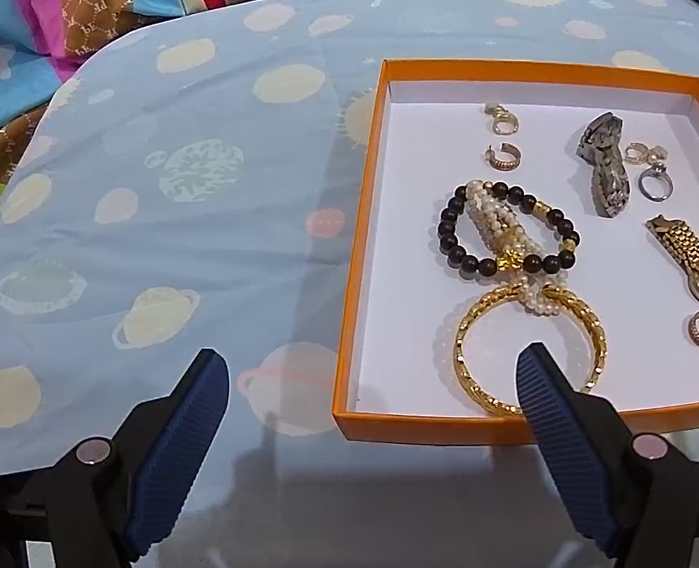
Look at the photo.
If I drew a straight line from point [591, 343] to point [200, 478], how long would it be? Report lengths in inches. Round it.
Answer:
6 inches.
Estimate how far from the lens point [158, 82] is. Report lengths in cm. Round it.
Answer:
33 centimeters.
